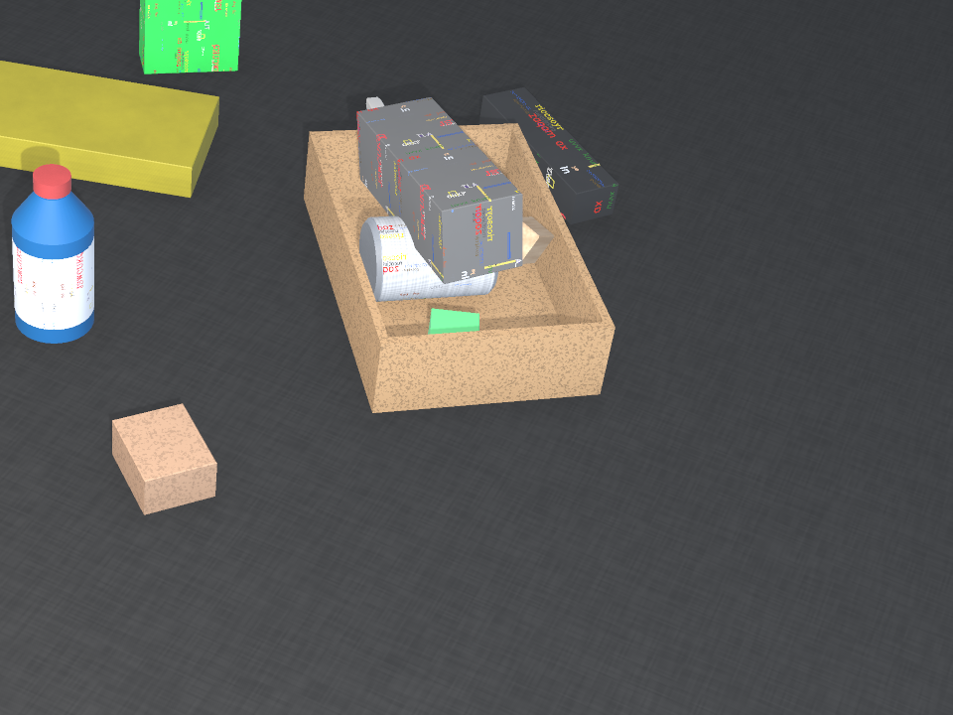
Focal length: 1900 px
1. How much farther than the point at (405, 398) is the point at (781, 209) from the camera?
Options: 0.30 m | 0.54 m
0.30 m
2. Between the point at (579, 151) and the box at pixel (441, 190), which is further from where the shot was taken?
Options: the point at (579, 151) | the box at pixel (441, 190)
the point at (579, 151)
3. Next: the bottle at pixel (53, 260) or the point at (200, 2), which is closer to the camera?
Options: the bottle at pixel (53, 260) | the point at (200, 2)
the bottle at pixel (53, 260)
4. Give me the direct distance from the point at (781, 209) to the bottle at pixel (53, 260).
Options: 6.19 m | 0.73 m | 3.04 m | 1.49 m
0.73 m
